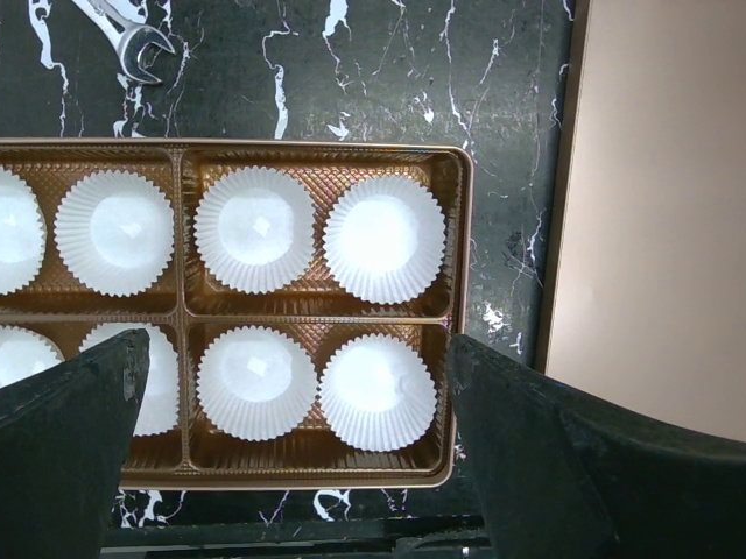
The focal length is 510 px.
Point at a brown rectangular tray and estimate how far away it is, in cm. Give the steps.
Pixel: (182, 232)
Edges: (169, 141), (169, 488)
Size in pixels = 488 - 141 = 347 px
True size: about 20.1 cm
Depth = focal length * true size / size in pixels = 510 * 20.1 / 347 = 29.5 cm
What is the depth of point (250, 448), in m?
0.321
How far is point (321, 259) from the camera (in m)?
0.307
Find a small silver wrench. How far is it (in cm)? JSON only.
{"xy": [136, 41], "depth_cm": 30.4}
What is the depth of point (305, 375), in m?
0.314
